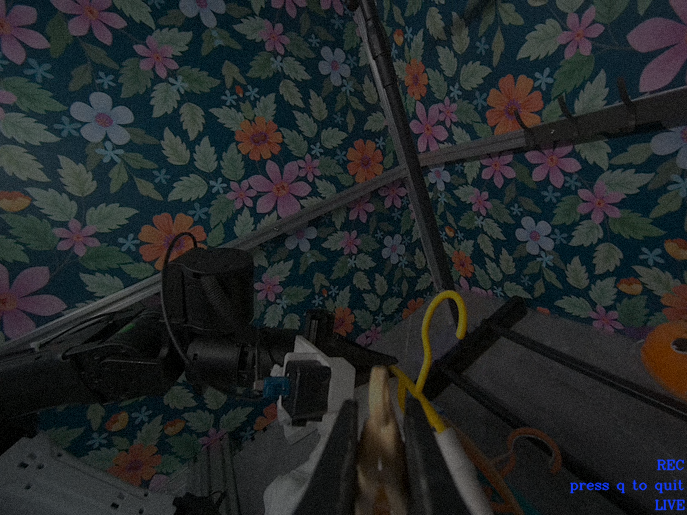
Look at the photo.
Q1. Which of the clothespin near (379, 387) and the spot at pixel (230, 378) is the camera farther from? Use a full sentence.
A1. Checking the clothespin near (379, 387) against the spot at pixel (230, 378), the farther from the camera turns out to be the spot at pixel (230, 378).

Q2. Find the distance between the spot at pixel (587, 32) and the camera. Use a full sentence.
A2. The estimated depth of the spot at pixel (587, 32) from the camera is 37.3 centimeters.

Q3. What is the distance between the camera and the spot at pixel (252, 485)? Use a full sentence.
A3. The spot at pixel (252, 485) sits 59.7 centimeters from the camera.

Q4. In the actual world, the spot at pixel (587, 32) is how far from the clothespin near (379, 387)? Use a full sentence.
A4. The segment joining the spot at pixel (587, 32) and the clothespin near (379, 387) has a length of 55.9 centimeters.

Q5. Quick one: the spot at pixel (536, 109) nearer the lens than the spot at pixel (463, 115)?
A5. yes

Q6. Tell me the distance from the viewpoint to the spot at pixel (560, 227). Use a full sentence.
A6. The spot at pixel (560, 227) lies at roughly 53.5 centimeters from the camera.

